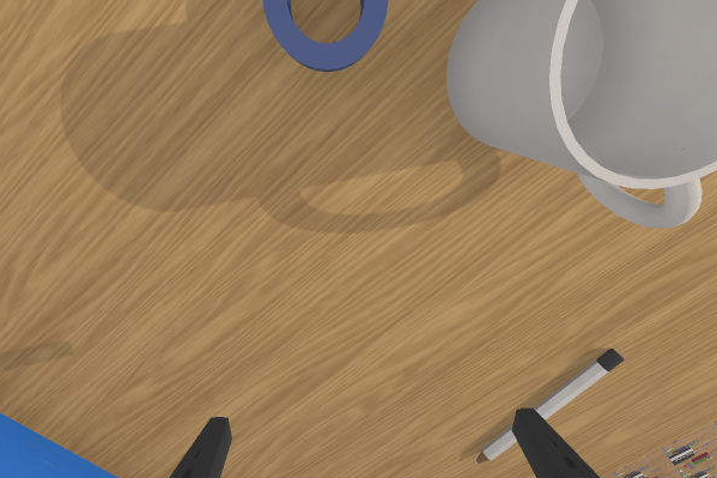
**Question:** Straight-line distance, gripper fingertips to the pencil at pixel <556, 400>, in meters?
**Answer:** 0.208 m.

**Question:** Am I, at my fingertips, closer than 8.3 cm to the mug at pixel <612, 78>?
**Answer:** No.

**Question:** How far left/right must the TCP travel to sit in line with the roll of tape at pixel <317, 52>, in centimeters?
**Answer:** Left by 1.9 cm.

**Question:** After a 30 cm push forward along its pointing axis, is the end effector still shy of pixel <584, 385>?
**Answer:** No.

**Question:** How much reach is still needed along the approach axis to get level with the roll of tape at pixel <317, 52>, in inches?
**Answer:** 3.6 in.

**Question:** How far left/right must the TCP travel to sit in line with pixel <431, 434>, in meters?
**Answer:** Right by 0.060 m.

